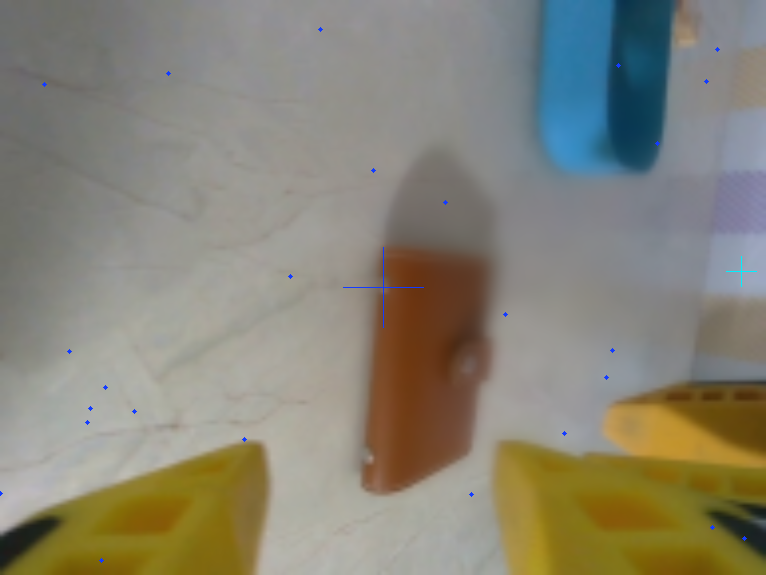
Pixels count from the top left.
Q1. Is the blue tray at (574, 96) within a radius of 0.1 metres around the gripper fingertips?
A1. Nope.

